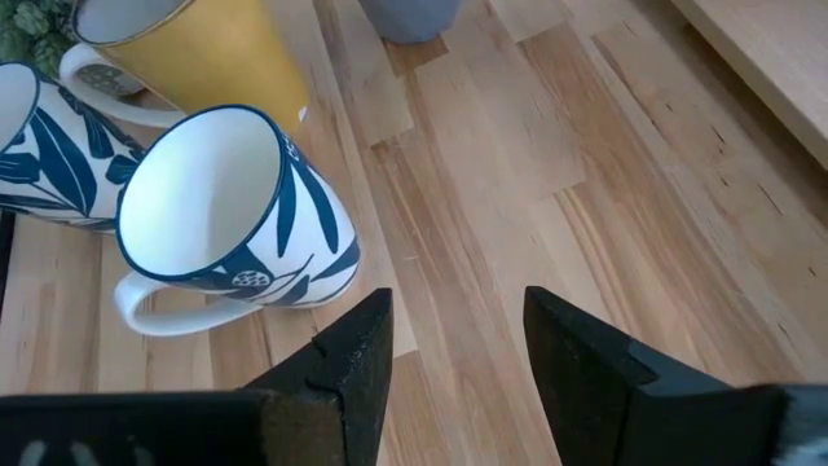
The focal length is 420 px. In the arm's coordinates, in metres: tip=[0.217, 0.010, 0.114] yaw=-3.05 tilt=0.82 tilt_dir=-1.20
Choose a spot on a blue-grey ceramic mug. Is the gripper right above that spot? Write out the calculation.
Blue-grey ceramic mug: pixel (70, 157)
Where the gripper would land: (510, 364)
Gap right in the image ≈ -0.242 m
Gap up in the image ≈ 0.117 m
Image right, in the arm's axes = (cos(yaw), sin(yaw)) = (cos(-3.05), sin(-3.05)) = (-0.996, -0.091)
Image up, in the arm's axes = (-sin(yaw), cos(yaw)) = (0.091, -0.996)
Move = gap right × image right + gap up × image up = -0.242 × (-0.996, -0.091) + 0.117 × (0.091, -0.996) = (0.252, -0.095) m
Target = tip + move = (0.217, 0.010) + (0.252, -0.095) = (0.469, -0.085) m
Distance to move = √(0.252² + (-0.095)²) = 0.269 m
Lined up (within 0.02 m)? 0.269 ≥ 0.02, so no
